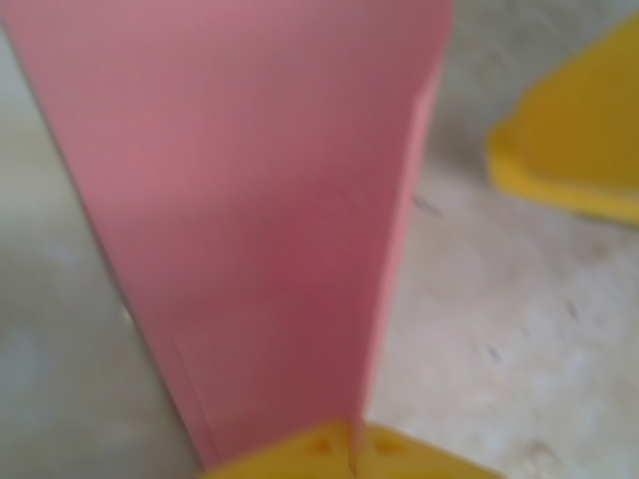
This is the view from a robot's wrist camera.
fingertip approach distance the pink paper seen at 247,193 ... 1.8 inches
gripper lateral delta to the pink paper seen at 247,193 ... 1.0 inches left
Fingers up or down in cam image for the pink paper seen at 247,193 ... Up
